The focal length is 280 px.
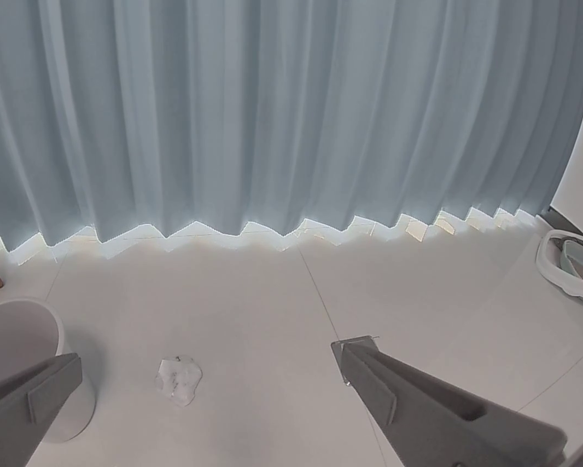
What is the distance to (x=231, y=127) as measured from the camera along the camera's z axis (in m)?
0.708

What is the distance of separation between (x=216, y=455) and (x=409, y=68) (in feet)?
3.495

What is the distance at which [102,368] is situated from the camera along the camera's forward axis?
1.680 ft

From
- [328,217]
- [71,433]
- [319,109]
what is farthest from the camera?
[328,217]

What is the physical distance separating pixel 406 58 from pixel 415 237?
2.064 feet

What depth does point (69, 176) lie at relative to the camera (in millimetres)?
696

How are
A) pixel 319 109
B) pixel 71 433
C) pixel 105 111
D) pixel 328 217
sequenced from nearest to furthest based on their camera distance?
pixel 71 433
pixel 105 111
pixel 319 109
pixel 328 217

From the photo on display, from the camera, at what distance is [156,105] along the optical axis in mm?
608

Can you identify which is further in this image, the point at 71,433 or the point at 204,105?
the point at 204,105

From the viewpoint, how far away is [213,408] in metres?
0.513

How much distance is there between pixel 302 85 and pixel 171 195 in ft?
1.611

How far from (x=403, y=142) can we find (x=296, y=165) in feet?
1.246

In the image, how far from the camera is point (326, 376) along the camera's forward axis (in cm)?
61.6

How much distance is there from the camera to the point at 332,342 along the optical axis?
690 millimetres

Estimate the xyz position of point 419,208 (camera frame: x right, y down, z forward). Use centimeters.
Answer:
(49.8, -8.9, 108.9)

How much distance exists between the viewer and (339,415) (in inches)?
21.51

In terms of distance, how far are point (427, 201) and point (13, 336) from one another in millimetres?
1307

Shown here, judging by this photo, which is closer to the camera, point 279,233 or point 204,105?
point 204,105

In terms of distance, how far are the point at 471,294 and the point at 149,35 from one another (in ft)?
3.851

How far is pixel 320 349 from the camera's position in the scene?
2.203ft

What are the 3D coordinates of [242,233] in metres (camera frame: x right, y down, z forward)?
(-0.169, 0.000, 0.986)

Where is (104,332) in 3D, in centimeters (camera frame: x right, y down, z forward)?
(-45.3, 25.7, 58.5)

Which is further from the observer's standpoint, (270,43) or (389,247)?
(389,247)
